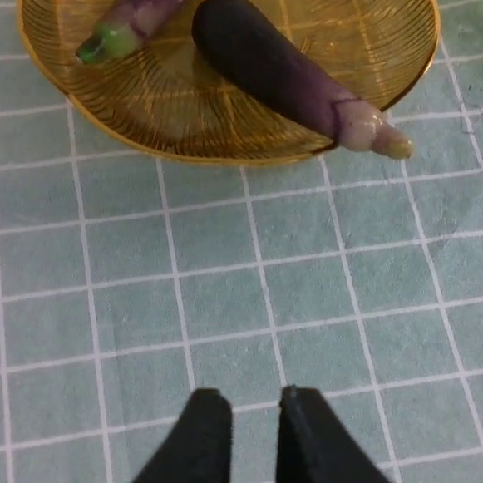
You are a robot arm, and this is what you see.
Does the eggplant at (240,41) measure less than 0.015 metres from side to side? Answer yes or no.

no

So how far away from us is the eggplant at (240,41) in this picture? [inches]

16.4 inches, roughly.

